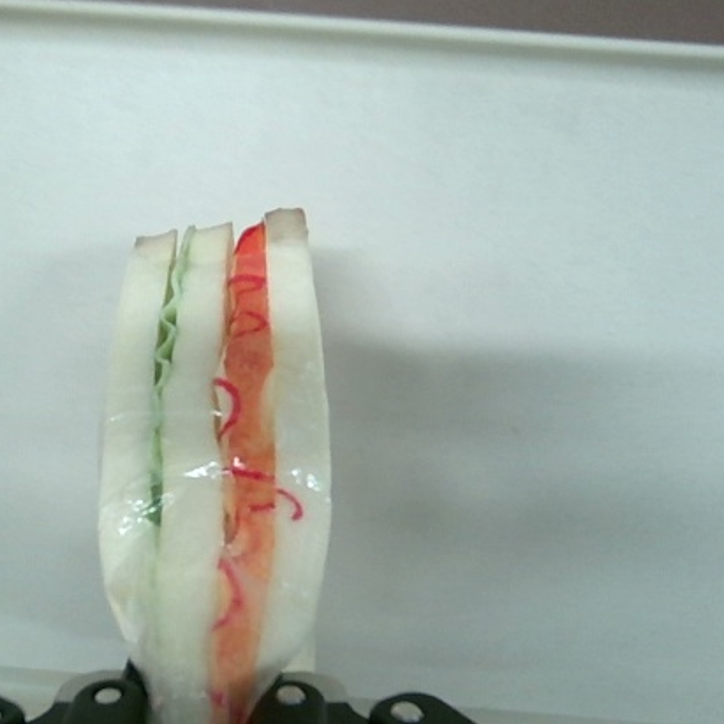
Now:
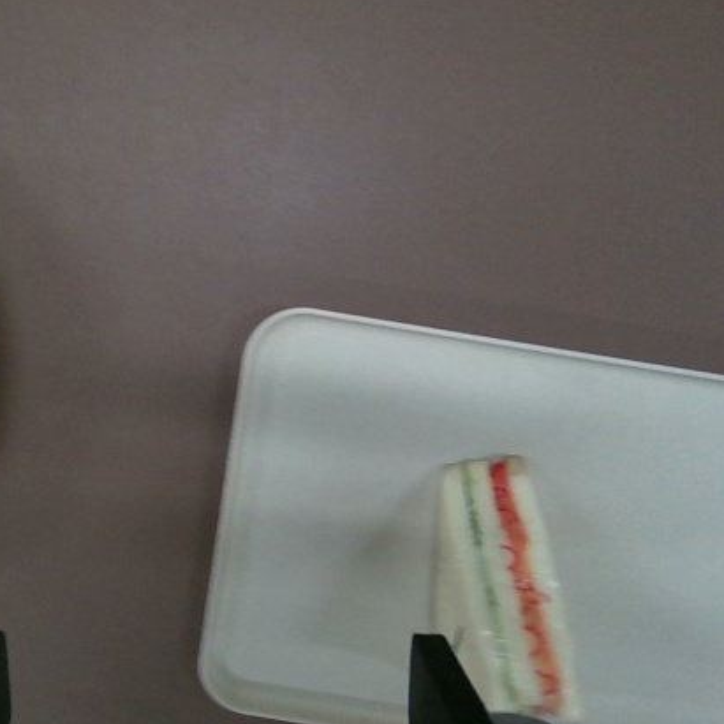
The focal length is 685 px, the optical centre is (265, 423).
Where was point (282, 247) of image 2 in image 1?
out of view
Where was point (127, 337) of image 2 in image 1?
out of view
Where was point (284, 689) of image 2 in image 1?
[45, 675]
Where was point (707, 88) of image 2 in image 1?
out of view
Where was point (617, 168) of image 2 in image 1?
out of view
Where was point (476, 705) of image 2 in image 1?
on the gripper
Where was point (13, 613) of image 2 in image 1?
out of view
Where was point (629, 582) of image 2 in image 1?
[568, 460]
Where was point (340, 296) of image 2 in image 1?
out of view
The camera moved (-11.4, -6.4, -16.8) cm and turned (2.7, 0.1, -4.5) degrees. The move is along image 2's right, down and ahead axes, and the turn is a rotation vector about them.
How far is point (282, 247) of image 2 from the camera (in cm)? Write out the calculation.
In image 1: out of view, so can't triangulate
Depth ≈ 38.5 cm
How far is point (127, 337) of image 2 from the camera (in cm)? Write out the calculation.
In image 1: out of view, so can't triangulate
Depth ≈ 40.3 cm
